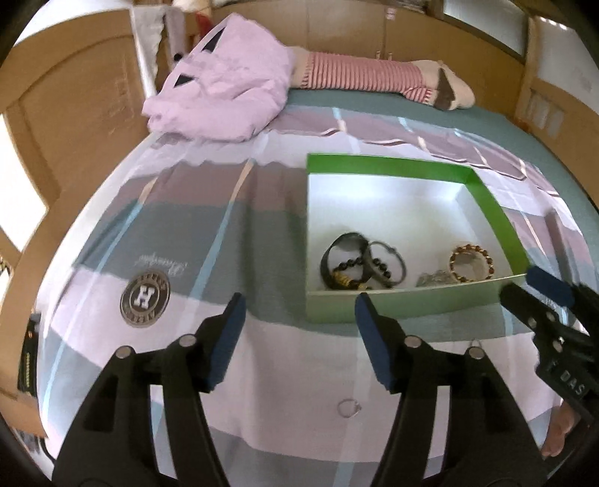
I'm wondering how far point 341,419 is from point 230,250. [inches] A rough figure will do.
9 inches
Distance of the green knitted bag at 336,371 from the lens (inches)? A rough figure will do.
not visible
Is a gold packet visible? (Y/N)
N
